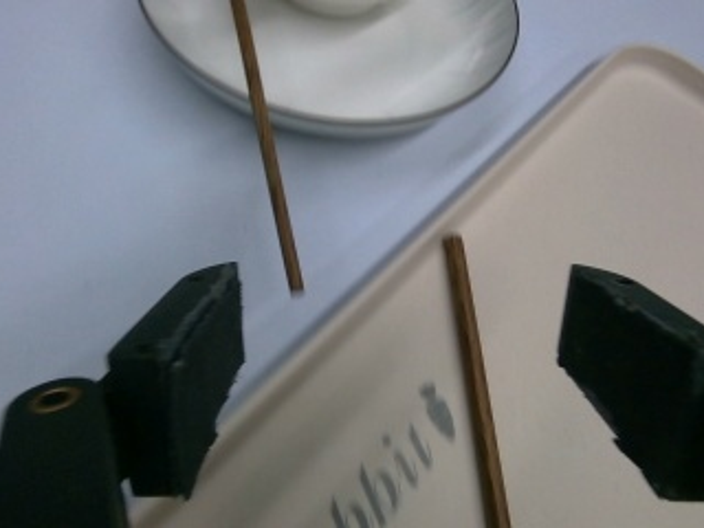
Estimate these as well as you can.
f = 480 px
- estimated depth of the spot at pixel (249, 183): 21cm
- sensor-to-spot at pixel (680, 71) distance: 27cm
- front-most of the spot at pixel (634, 69), the spot at pixel (619, 474): the spot at pixel (619, 474)
- sensor-to-spot at pixel (177, 23) distance: 22cm
